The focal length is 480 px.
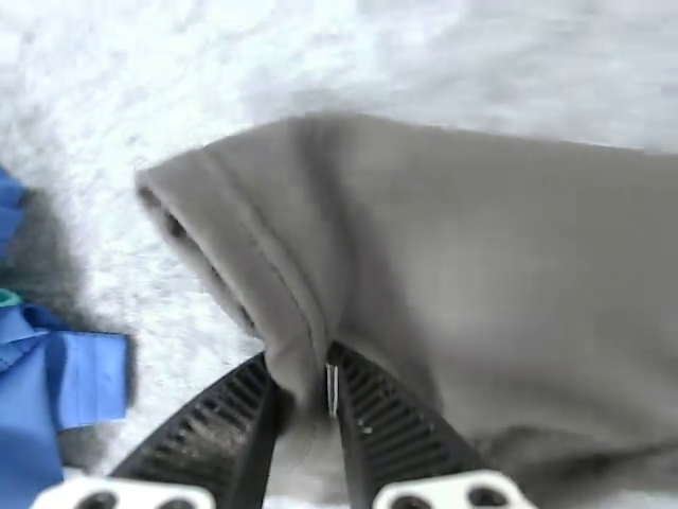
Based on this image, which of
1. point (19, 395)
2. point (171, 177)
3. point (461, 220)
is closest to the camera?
point (171, 177)

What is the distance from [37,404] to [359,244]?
13.2 cm

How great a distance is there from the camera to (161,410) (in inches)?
8.02

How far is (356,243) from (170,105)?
0.07m

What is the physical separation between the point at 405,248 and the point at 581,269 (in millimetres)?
52

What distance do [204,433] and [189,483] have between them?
0.01 meters

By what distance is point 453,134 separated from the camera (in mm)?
143

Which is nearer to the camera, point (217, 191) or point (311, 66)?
point (217, 191)

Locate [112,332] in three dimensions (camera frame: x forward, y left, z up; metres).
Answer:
(0.189, 0.084, -0.033)

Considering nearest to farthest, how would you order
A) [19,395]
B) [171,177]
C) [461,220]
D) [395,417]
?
[395,417], [171,177], [461,220], [19,395]

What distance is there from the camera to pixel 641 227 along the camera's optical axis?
138 mm

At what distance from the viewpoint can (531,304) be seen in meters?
0.14

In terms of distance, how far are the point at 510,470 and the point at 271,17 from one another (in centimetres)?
15.3

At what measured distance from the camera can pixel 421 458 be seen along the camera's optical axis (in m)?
0.08

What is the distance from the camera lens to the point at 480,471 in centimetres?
7.6

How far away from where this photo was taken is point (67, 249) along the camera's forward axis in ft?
0.57

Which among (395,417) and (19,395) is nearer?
(395,417)

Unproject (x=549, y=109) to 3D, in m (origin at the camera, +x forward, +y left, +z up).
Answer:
(0.151, -0.069, 0.043)

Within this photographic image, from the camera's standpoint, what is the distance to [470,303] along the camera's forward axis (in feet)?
0.48

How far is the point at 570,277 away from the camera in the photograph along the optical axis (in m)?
0.14

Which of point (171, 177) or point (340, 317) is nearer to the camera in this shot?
point (171, 177)

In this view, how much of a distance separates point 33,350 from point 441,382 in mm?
140

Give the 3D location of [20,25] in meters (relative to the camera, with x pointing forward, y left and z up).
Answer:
(0.145, 0.093, 0.067)
